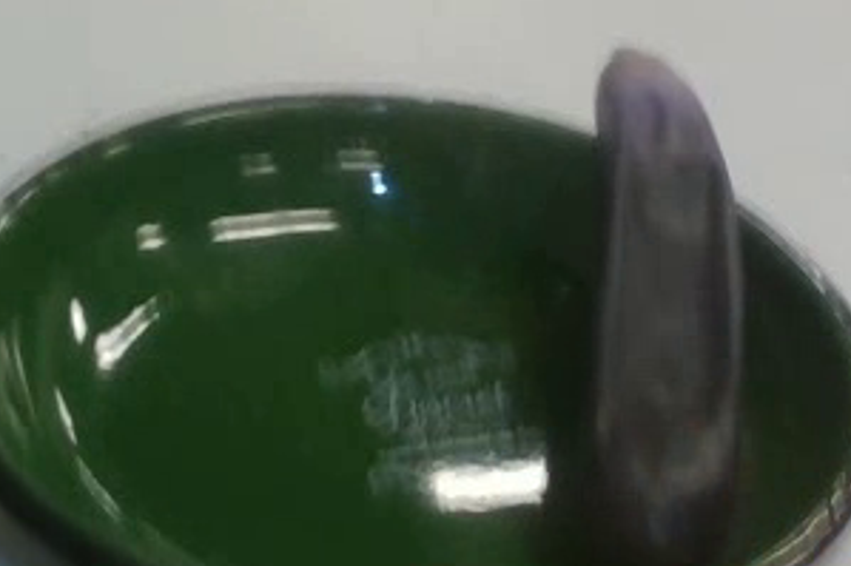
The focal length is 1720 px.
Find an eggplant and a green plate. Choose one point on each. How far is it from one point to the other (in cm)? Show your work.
Eggplant: at (673, 285), depth ≈ 42.0 cm
Green plate: at (260, 351), depth ≈ 44.5 cm
Gap across the image ≈ 10.7 cm
Depth gap = 44.5 − 42.0 = 2.5 cm
Straight-line distance = √(gap across the image² + depth gap²) = √(10.7² + 2.5²) = 11.0 cm
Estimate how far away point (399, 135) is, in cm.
49.4
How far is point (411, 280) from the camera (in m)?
0.481
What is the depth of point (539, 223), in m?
0.497
